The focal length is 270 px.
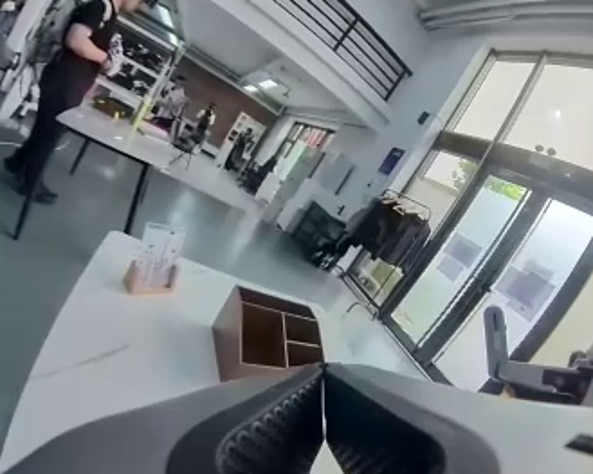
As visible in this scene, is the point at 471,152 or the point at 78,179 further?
the point at 471,152

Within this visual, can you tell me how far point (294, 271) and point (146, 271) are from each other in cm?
292.0

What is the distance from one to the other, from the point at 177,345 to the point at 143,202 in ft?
8.749

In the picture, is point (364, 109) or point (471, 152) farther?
point (364, 109)

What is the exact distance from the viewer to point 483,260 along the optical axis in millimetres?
2558

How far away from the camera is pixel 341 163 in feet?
15.066

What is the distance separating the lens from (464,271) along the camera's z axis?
271.3 cm

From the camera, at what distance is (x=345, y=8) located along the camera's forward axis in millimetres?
3445

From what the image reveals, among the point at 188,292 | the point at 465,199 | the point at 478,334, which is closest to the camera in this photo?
the point at 188,292

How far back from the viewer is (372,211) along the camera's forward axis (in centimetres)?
344.0

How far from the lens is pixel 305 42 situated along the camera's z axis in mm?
3354

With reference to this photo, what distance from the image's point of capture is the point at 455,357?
2471mm

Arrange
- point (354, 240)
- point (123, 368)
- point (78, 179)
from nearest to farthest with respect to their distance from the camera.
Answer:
point (123, 368) → point (78, 179) → point (354, 240)

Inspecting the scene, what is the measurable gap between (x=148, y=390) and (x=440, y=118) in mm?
4353

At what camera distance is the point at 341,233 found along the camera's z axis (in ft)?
12.562

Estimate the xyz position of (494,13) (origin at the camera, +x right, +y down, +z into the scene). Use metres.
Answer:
(2.875, -3.339, 2.737)

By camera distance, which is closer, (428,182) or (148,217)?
(148,217)

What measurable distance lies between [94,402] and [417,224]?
315.4 cm

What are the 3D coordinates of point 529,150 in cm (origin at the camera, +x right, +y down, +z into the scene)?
(265.7, -100.1, 243.5)

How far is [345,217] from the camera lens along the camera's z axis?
13.820 ft

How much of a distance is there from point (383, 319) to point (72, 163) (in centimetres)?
389.8

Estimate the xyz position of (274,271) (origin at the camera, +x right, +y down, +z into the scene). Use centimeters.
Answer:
(-24.9, 39.2, 309.7)

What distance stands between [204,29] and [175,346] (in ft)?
20.416
